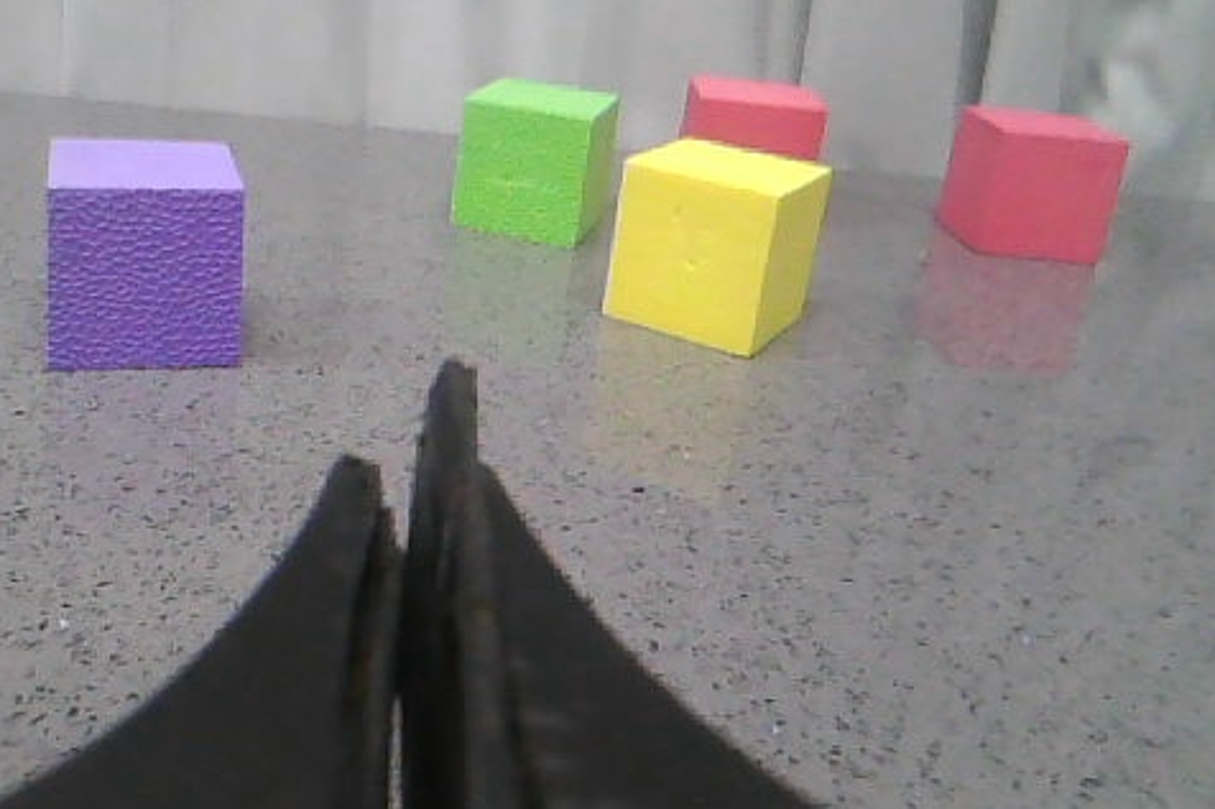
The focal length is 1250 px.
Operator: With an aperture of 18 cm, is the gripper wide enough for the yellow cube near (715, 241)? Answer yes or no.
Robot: Yes.
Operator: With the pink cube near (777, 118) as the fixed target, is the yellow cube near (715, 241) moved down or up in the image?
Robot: Up.
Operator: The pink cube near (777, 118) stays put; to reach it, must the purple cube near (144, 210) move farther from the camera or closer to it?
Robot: Farther.
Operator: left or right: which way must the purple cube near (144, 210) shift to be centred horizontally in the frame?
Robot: Right.
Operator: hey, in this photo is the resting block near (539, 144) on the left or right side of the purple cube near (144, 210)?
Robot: Right.
